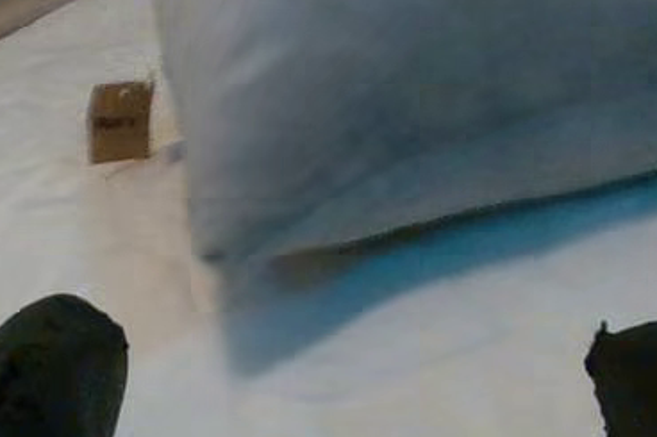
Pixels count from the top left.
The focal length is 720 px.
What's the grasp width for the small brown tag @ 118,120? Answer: Around 3.6 centimetres
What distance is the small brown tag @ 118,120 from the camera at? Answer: Around 43.5 centimetres
